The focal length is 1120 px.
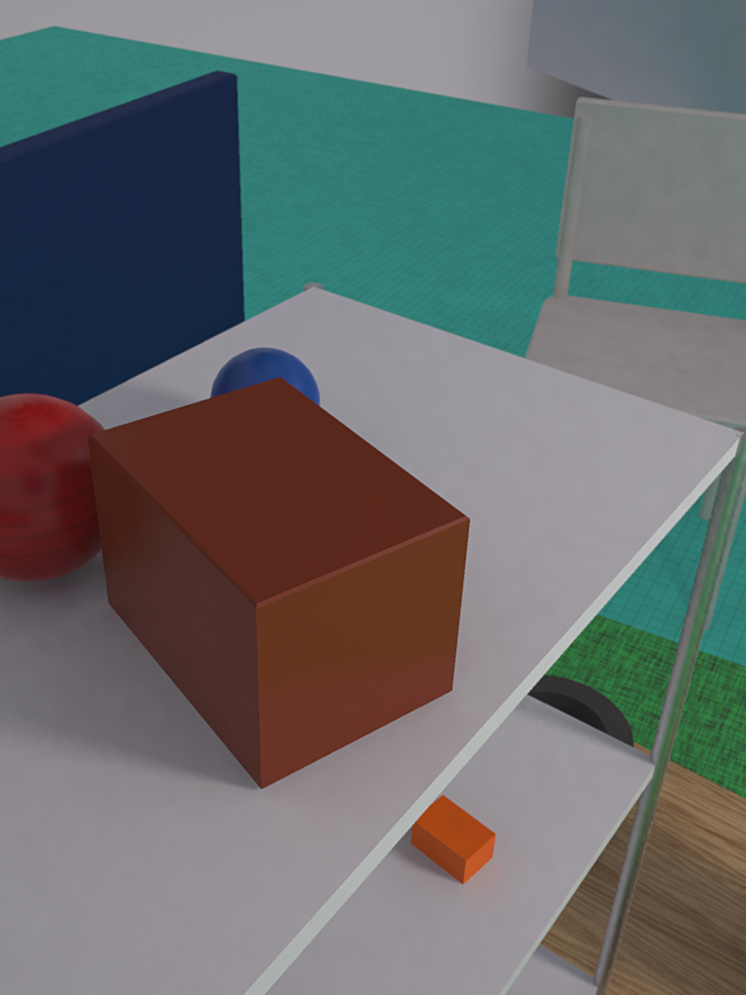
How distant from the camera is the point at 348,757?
29.4 centimetres

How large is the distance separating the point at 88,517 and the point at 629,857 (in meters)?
0.380

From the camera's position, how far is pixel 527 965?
0.657m

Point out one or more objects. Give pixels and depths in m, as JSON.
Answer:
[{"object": "ball", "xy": [46, 488], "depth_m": 0.316}]

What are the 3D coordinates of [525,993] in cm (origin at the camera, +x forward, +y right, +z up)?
(64.2, 8.7, -28.3)

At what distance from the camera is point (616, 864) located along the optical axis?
0.728 metres

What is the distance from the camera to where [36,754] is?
291mm

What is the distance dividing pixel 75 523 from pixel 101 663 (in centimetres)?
4.1

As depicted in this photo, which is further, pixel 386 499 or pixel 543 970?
pixel 543 970

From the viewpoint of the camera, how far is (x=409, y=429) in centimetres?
43.3

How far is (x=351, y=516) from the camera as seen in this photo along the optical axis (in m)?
0.279

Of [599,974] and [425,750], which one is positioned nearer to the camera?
[425,750]

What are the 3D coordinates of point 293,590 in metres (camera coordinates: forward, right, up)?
(0.255, -0.018, -0.021)

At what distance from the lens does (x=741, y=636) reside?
2133 millimetres

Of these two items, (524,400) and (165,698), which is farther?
(524,400)

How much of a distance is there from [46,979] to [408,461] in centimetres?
22.6

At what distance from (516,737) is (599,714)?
0.236 metres

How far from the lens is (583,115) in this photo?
6.792 feet
